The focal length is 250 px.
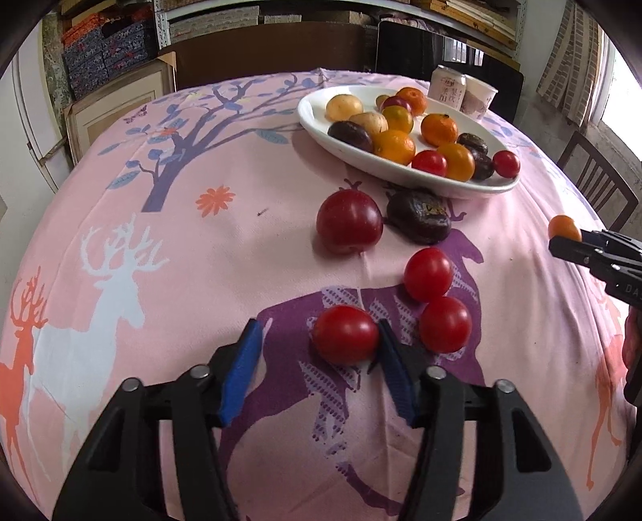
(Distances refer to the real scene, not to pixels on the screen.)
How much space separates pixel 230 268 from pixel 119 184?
19.1 centimetres

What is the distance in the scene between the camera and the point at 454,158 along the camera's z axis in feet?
0.560

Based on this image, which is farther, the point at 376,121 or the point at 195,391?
the point at 376,121

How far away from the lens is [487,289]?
0.141m

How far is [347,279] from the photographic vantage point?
0.143 metres

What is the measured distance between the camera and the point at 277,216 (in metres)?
0.168

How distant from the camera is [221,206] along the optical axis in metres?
0.172

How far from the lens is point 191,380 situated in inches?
2.67

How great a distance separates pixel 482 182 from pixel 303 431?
0.254 meters

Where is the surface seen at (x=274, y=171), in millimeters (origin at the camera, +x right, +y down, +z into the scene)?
(-37, -79, 197)

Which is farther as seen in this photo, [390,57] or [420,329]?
[390,57]

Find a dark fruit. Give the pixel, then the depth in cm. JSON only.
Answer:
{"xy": [419, 216], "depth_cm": 14.7}

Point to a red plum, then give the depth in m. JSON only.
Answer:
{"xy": [349, 222], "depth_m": 0.125}

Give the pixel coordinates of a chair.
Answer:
(594,176)

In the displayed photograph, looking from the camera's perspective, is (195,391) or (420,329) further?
(420,329)

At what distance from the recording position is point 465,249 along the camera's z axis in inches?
6.27

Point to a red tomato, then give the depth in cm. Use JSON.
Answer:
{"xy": [345, 335], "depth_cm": 10.0}

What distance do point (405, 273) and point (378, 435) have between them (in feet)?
0.288

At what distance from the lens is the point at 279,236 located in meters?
0.158

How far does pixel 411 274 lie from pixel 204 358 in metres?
0.119

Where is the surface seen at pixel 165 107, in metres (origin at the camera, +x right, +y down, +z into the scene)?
(-0.278, -0.288, 0.321)
